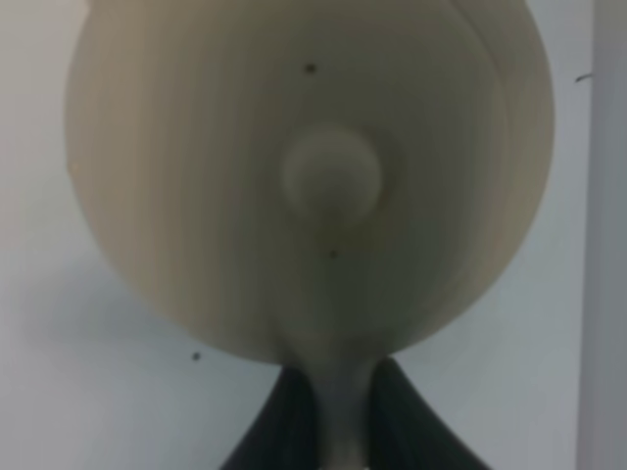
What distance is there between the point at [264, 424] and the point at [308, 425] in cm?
0.7 centimeters
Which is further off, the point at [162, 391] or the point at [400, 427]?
The point at [162, 391]
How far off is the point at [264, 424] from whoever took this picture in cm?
9.3 centimeters
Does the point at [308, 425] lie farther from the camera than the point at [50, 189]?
Nope
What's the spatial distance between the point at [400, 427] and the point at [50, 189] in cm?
12.9 centimeters
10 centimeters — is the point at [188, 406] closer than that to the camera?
Nope
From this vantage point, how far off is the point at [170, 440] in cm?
21.6 centimeters
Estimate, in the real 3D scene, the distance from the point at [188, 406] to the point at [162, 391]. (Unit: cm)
1.3 centimeters
